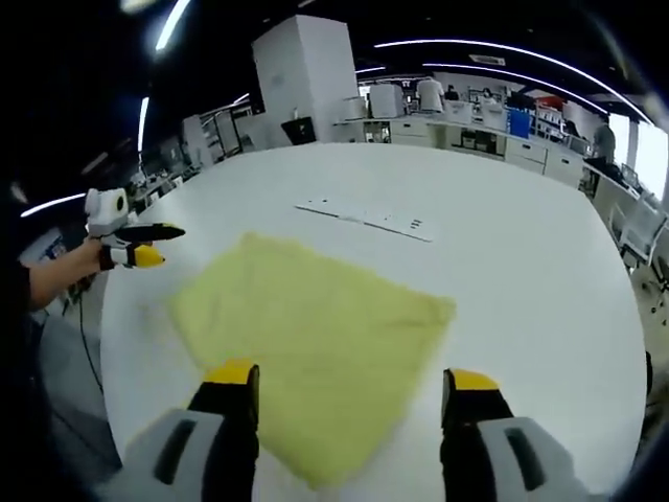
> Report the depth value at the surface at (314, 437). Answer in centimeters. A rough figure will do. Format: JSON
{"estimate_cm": 14}
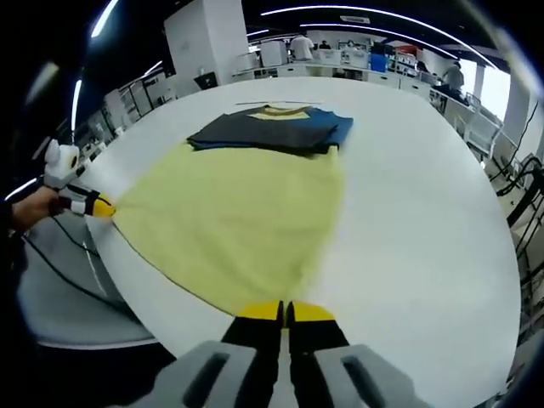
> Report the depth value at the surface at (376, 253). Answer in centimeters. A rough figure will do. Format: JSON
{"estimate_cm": 14}
